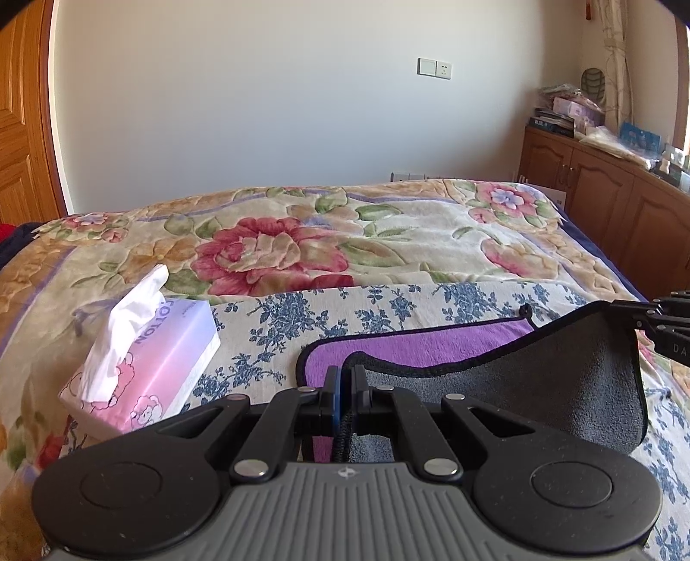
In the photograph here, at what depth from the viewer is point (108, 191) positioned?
1268 millimetres

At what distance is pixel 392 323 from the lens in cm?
36.7

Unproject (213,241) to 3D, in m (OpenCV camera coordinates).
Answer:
(-0.255, -0.108, 0.562)

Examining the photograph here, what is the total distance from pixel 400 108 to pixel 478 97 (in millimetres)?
437

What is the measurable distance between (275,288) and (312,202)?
31.8cm

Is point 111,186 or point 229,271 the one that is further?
point 111,186

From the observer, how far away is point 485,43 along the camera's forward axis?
112.0 cm

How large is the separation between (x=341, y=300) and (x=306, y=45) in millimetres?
1317

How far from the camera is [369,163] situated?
146.3 centimetres

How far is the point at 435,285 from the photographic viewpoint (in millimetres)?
412

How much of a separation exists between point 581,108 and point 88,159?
2.511 m

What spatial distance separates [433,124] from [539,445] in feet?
5.356

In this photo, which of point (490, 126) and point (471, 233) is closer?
point (471, 233)

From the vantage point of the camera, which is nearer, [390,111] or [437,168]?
[390,111]

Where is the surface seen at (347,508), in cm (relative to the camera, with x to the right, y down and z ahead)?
(0.0, 3.8, 4.9)

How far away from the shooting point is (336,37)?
1.072 meters

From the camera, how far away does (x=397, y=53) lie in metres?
1.145

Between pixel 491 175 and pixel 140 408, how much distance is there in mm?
1840

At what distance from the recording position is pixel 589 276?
0.509 metres

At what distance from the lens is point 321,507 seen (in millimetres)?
49

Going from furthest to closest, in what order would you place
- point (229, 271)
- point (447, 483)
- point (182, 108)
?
point (182, 108), point (229, 271), point (447, 483)

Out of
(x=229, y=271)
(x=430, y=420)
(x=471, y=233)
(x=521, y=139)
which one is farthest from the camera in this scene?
(x=521, y=139)

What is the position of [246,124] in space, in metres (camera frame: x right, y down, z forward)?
(-0.465, -0.793, 1.252)
